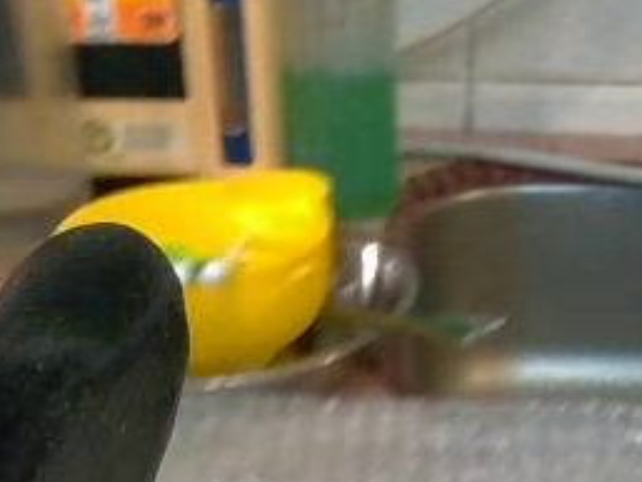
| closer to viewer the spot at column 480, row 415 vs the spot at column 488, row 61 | The spot at column 480, row 415. |
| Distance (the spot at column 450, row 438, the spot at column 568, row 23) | 17 inches. |
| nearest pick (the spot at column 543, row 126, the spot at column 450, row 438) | The spot at column 450, row 438. |
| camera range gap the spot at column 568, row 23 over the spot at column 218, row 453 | 14 inches. |
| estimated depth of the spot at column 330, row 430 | 13 inches. |
